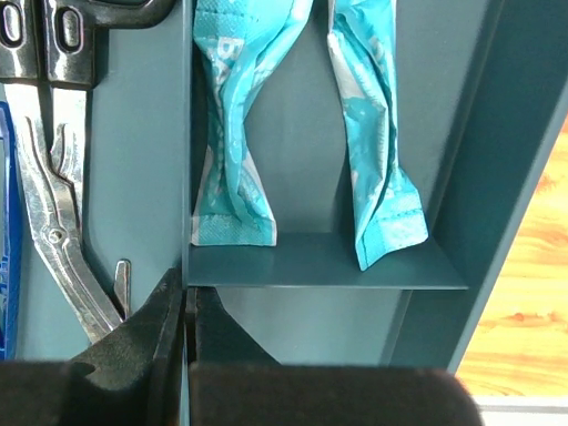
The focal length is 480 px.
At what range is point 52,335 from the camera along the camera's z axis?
14.9 centimetres

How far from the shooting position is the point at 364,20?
11.8 centimetres

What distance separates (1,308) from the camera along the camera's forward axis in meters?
0.138

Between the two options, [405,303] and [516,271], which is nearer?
[405,303]

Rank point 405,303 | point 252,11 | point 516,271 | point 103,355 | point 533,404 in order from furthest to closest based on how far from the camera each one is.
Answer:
point 533,404 > point 516,271 > point 405,303 > point 252,11 > point 103,355

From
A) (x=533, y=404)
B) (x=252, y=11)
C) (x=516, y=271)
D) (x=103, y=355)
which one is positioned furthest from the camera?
(x=533, y=404)

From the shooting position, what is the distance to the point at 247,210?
0.133m

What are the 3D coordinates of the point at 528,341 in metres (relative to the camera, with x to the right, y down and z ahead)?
(0.212, 0.113, 0.456)

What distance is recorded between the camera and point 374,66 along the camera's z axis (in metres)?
0.123

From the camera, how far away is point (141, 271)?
0.469 ft

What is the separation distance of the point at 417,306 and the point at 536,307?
0.331 meters

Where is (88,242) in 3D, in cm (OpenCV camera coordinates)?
(-5.9, 0.9, 13.6)

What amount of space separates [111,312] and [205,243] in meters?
0.039

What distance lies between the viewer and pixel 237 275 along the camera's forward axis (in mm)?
129

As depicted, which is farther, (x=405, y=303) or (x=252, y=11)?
(x=405, y=303)

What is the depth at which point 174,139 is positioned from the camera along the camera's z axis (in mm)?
125

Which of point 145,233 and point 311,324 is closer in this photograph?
point 145,233

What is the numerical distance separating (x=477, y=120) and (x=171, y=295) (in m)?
0.092

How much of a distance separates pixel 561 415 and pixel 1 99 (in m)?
0.556

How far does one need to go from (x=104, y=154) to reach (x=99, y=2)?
0.039 metres

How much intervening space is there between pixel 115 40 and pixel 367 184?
75mm

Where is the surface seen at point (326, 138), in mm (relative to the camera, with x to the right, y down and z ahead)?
(11, -21, 135)

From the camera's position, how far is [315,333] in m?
0.173
